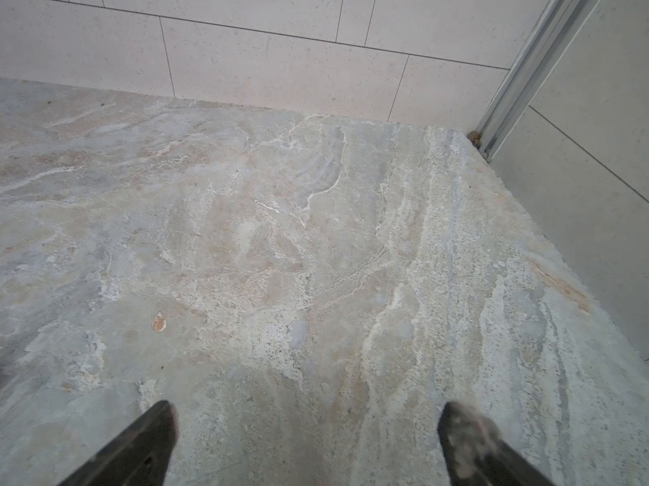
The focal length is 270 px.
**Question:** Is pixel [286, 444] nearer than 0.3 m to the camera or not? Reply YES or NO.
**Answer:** YES

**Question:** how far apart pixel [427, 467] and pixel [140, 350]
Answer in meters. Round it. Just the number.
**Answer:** 0.17

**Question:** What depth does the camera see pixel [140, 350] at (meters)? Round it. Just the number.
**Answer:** 0.15

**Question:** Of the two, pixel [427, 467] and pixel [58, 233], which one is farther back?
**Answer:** pixel [58, 233]

